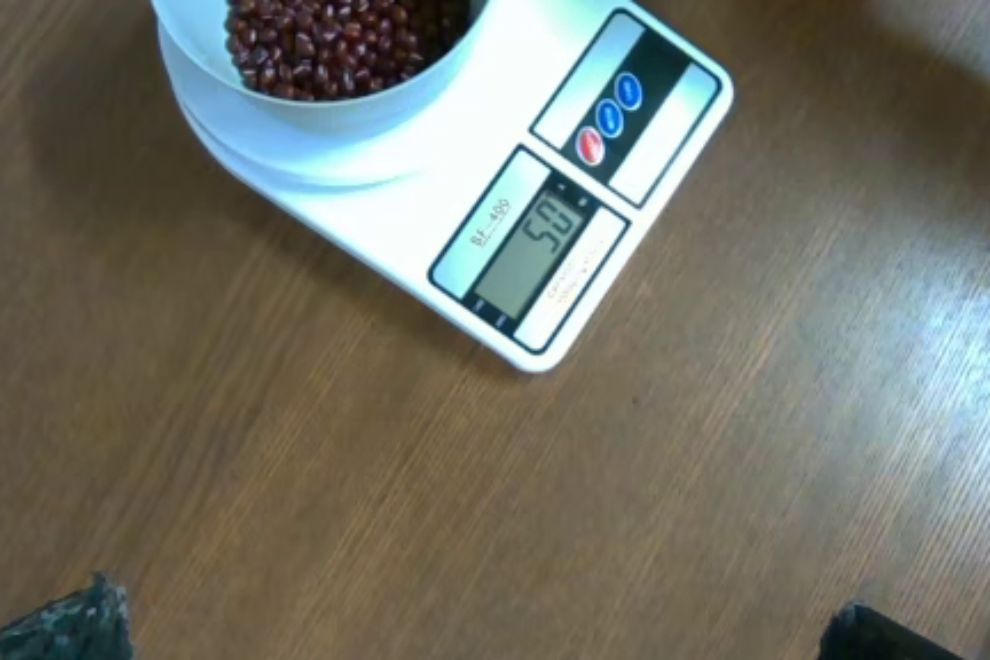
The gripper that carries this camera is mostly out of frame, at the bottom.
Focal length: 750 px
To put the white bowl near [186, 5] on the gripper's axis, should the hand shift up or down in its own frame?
Up.
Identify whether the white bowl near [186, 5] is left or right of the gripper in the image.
Left.
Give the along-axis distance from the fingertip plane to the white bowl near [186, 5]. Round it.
22 cm.
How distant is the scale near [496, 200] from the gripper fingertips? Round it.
23 cm.
